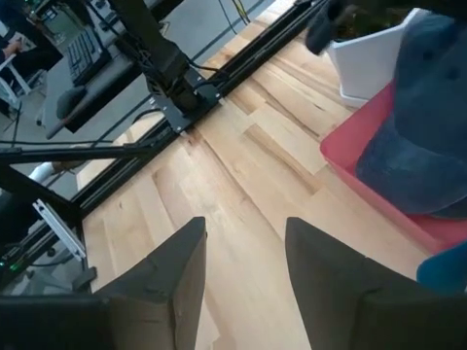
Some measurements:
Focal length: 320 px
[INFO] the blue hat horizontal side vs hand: Right
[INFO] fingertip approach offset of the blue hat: 8 inches
